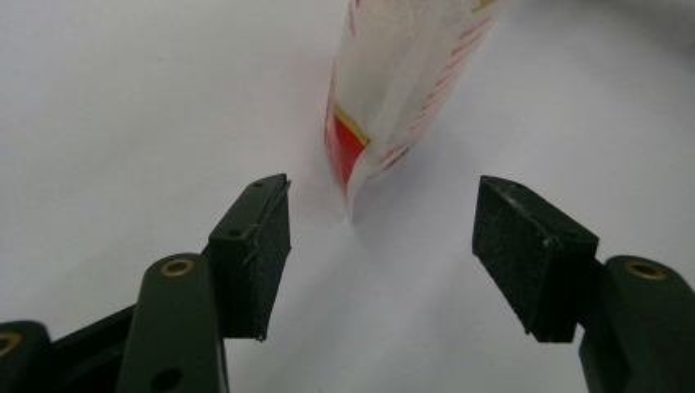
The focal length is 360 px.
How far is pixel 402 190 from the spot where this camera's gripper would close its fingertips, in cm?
8.8

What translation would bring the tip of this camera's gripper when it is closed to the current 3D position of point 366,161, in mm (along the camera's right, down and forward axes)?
(-3, -16, 26)

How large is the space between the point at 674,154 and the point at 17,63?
1.344 ft

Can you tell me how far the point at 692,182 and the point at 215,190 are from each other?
0.31 meters

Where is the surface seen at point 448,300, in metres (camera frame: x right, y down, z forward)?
(0.050, 0.052, 0.177)

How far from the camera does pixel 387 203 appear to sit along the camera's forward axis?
0.19 m

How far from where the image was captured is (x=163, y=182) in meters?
0.17

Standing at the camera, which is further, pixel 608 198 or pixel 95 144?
pixel 608 198

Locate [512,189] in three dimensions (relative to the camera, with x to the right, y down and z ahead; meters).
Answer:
(0.044, -0.002, 0.096)

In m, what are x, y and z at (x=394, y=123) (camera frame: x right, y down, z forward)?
(0.015, -0.024, 0.115)

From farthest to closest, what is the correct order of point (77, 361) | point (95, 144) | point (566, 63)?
point (566, 63), point (95, 144), point (77, 361)

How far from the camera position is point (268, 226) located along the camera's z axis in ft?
0.28

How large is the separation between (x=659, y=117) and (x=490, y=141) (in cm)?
14.6

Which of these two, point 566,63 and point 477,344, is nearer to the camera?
point 477,344

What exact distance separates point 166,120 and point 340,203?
103mm

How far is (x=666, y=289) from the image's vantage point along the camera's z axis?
63mm

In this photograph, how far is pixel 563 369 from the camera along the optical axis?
0.572ft

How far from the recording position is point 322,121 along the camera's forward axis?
206 mm

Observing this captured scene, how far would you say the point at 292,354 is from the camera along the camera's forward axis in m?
0.15

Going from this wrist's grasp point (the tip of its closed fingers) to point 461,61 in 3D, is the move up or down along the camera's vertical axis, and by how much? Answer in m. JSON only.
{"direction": "up", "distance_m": 0.044}

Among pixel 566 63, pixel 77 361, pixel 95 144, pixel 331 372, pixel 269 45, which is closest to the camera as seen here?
pixel 77 361

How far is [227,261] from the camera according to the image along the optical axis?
0.07 metres

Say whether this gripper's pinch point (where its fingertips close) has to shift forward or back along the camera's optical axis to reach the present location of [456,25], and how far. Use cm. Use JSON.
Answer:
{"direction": "back", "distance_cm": 2.3}

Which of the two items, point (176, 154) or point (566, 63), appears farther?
point (566, 63)

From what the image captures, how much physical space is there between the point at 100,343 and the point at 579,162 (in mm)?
260

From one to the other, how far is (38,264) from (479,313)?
0.20 meters

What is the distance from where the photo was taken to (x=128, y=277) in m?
0.15
